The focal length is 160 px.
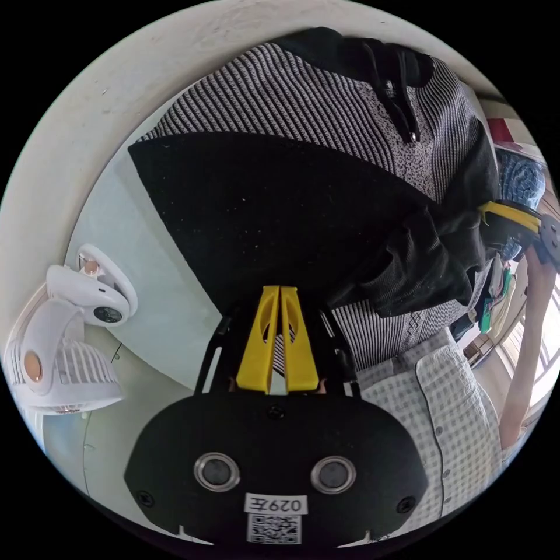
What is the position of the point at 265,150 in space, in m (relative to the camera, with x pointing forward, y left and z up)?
(0.101, 0.014, 0.103)

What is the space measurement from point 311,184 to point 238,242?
0.08m

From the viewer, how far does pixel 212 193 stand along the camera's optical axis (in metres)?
0.12

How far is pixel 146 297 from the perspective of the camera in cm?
18.7

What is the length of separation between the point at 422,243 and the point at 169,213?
0.26 meters

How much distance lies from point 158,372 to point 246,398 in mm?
506

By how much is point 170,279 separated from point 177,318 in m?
0.07

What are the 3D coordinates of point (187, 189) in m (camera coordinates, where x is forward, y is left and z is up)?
(0.109, 0.081, 0.079)

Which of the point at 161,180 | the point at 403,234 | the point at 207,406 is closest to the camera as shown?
the point at 207,406

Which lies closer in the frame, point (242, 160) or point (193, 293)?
point (242, 160)

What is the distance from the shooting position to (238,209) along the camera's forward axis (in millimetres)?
127

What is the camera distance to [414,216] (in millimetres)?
135

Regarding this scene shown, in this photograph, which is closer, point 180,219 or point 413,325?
point 180,219

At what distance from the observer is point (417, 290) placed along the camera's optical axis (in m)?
0.16

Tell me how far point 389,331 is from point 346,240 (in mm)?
205

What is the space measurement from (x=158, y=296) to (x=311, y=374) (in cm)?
22.3

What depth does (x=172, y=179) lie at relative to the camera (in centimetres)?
10.1

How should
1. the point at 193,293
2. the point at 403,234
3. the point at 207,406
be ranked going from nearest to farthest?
the point at 207,406, the point at 403,234, the point at 193,293

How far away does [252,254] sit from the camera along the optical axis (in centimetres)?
15.3

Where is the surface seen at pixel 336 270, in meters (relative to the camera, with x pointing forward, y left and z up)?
(0.171, -0.057, 0.015)

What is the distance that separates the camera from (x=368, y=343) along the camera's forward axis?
0.874 ft

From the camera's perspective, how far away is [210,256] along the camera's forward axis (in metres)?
0.15

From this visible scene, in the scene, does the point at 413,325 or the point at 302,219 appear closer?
the point at 302,219
